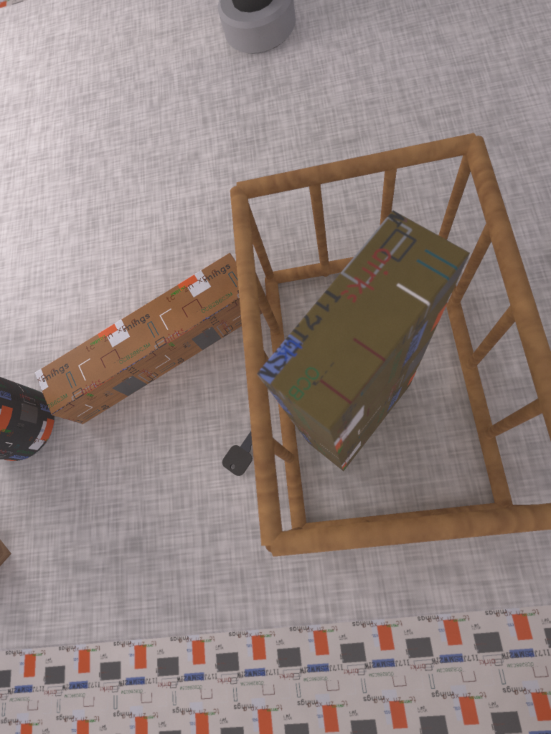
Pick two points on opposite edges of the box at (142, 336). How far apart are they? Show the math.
Real span ≈ 5.9 cm
Edge pixels: (129, 314), (165, 372)
Span in pixels = √((165 − 129)² + (372 − 314)²) = 68 px
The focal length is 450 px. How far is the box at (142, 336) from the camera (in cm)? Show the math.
Depth = focal length × real span ÷ span in pixels = 450 × 5.9 ÷ 68 = 39.0 cm
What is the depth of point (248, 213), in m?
0.29
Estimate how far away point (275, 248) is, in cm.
42.4
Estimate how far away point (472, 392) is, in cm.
34.3
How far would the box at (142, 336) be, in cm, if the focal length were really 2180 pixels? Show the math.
Depth = focal length × real span ÷ span in pixels = 2180 × 5.9 ÷ 68 = 189.1 cm
